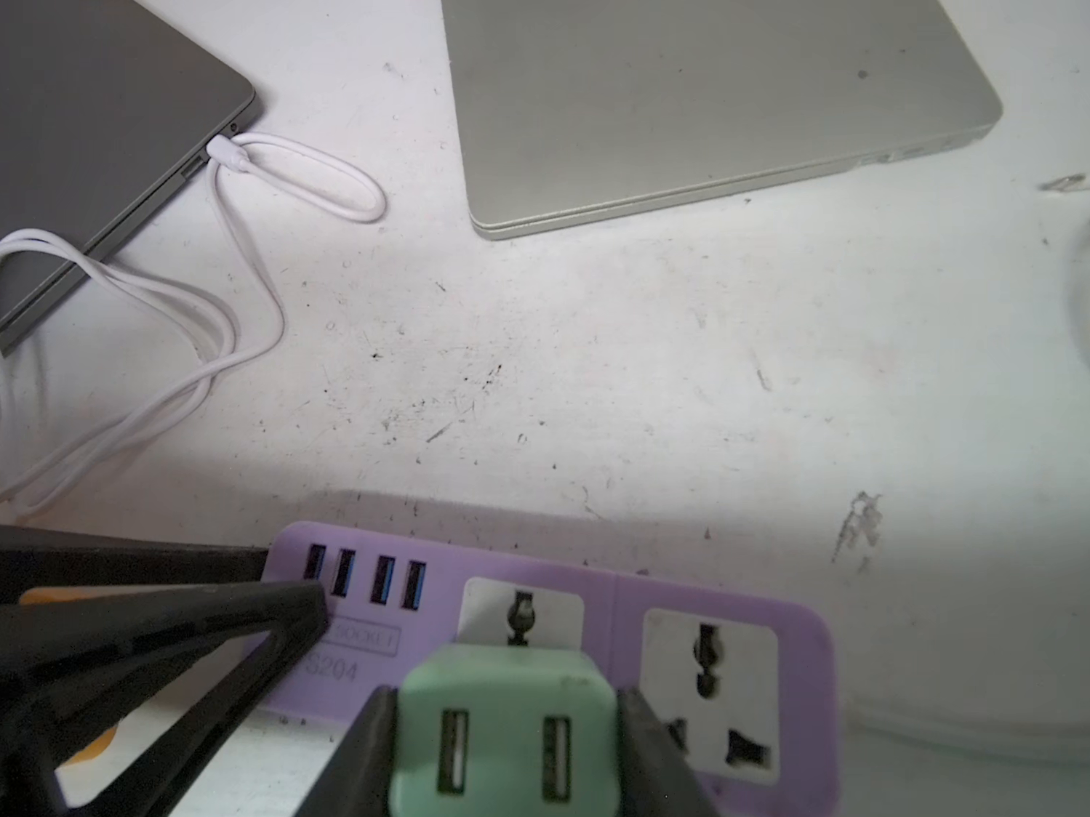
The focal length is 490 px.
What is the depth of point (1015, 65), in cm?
21.4
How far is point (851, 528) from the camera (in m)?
0.163
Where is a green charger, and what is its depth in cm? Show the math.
Position in the image: (505, 770)
Edge pixels: (396, 736), (617, 751)
Size in pixels = sqrt((617 - 396)^2 + (751 - 736)^2) = 222 px
Physical size ≈ 3.7 cm
Distance = focal length * physical size / size in pixels = 490 * 3.7 / 222 = 8.2 cm
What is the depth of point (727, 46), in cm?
21.8
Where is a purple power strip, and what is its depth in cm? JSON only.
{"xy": [379, 637], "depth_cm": 13.6}
